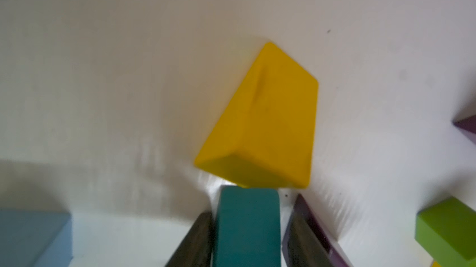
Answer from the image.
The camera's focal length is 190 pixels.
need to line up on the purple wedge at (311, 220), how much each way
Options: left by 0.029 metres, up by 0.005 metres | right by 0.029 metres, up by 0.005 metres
right by 0.029 metres, up by 0.005 metres
